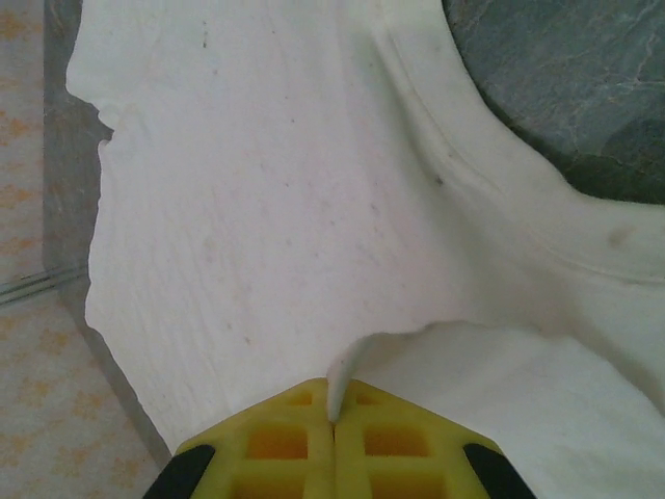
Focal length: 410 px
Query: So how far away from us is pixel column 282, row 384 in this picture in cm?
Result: around 31.8 centimeters
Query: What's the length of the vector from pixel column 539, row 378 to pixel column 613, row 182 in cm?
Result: around 8.2 centimeters
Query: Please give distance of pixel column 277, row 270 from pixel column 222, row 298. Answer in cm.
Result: around 8.7 centimeters
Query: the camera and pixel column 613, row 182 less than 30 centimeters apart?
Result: yes
